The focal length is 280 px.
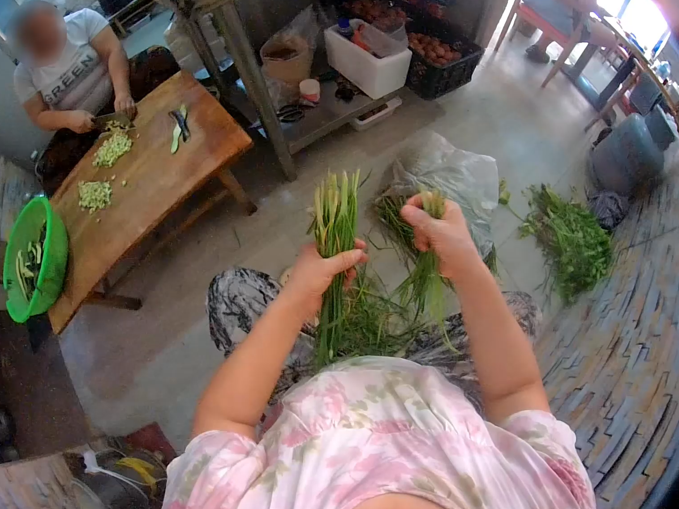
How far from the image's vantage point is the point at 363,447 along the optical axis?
0.213 metres

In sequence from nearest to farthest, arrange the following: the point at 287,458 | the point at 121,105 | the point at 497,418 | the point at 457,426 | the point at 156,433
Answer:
the point at 287,458 < the point at 457,426 < the point at 497,418 < the point at 121,105 < the point at 156,433

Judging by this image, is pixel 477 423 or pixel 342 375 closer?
pixel 477 423

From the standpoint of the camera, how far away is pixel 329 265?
0.349m

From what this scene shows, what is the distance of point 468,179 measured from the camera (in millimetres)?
835

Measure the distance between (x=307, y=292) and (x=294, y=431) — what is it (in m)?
0.168

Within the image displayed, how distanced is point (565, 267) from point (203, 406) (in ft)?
4.143

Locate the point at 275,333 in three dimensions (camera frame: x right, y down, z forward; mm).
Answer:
(-79, 99, 329)

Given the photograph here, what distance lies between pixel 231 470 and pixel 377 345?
713 millimetres

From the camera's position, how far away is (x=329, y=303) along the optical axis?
0.390 m

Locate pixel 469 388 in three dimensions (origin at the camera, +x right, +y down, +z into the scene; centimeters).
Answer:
(25.3, 25.1, 43.8)

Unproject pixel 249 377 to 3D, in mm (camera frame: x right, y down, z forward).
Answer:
(-108, 151, 300)

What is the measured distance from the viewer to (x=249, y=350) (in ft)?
1.026

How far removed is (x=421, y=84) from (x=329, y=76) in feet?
1.126

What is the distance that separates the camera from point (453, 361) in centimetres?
46.9

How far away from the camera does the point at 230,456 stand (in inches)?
7.06

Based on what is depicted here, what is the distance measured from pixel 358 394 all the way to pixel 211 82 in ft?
3.444

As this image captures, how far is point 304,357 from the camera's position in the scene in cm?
46.9

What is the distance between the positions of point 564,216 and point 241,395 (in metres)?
1.295

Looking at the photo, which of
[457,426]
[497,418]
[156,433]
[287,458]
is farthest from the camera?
[156,433]

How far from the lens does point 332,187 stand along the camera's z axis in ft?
1.083

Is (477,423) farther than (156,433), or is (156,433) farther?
(156,433)

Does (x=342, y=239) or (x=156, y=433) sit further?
(x=156, y=433)
